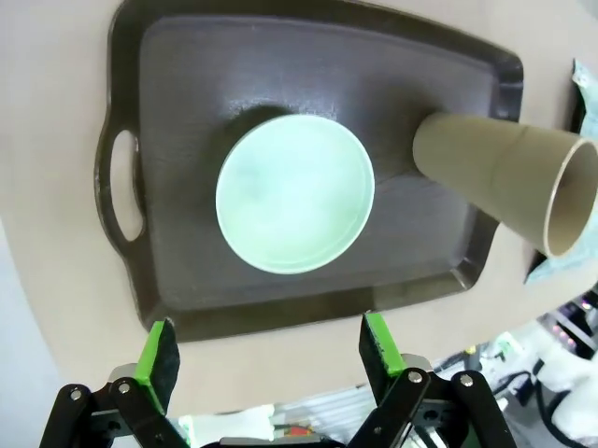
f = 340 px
The camera is separated from pixel (x=131, y=301) by 11 in.
The distance between the camera and the bowl at (x=294, y=194) comes out to 10 in.
Of pixel (x=10, y=165) and pixel (x=35, y=289), the one sitting further away is pixel (x=35, y=289).
The distance separating the bowl at (x=294, y=194) and pixel (x=109, y=309) is roughly 8 in.
For pixel (x=291, y=24) versus pixel (x=425, y=76), closer to the camera is pixel (x=291, y=24).
The Euclidean distance from pixel (x=131, y=301) to pixel (x=35, y=289) measures 4 in.
From the viewpoint of this photo, pixel (x=362, y=132) is 11 in away.
Pixel (x=109, y=309) appears at a camera distance of 11 in.
